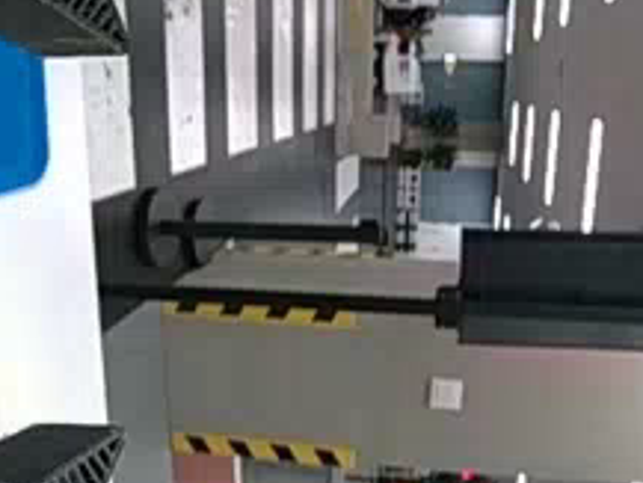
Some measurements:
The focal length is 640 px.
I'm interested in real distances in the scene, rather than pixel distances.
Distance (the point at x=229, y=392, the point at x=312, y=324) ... 0.48m
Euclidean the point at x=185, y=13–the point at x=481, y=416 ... 2.07m
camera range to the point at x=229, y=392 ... 2.69m
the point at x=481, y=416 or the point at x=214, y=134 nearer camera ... The point at x=481, y=416
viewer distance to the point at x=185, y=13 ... 2.73m
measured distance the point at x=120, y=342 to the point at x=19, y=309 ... 1.84m
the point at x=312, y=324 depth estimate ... 2.56m
